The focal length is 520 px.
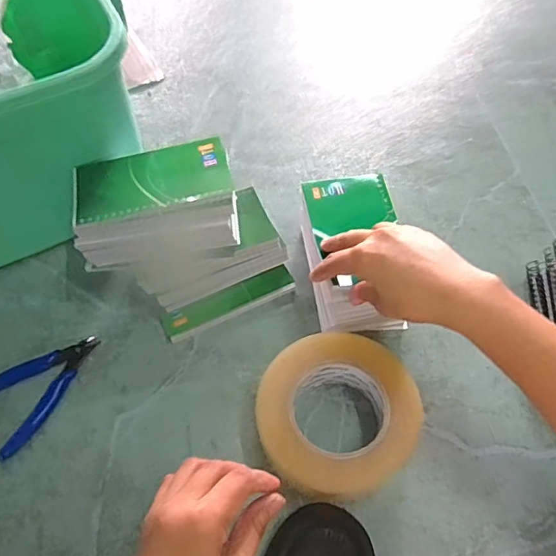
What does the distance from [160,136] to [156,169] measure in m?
0.17

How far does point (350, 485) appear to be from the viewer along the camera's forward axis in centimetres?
38.2

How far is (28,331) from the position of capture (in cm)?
51.5

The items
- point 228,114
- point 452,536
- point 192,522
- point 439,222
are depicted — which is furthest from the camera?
point 228,114

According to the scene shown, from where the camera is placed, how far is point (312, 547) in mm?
389

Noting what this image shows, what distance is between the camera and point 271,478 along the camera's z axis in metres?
0.34

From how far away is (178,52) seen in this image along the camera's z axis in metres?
0.73

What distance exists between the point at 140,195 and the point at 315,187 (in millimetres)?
160

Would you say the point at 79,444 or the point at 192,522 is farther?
the point at 79,444

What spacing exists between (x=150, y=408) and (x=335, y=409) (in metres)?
0.17

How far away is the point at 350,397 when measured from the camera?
0.47 metres

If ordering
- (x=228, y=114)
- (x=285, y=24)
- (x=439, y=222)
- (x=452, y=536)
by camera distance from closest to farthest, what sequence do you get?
1. (x=452, y=536)
2. (x=439, y=222)
3. (x=228, y=114)
4. (x=285, y=24)

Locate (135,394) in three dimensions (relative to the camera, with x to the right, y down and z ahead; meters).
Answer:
(-0.130, 0.107, 0.478)

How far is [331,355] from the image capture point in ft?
1.37

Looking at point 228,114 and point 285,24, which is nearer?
point 228,114

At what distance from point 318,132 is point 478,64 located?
0.26 meters

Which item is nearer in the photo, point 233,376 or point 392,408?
point 392,408

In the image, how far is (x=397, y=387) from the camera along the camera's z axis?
0.41 metres

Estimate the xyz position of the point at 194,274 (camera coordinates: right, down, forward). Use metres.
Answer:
(-0.075, -0.003, 0.480)

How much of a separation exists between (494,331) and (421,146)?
13.85 inches

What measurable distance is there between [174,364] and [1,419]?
15.7 cm

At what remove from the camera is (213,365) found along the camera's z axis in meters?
0.49

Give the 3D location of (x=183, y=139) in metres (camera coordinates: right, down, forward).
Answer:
(-0.110, -0.163, 0.632)
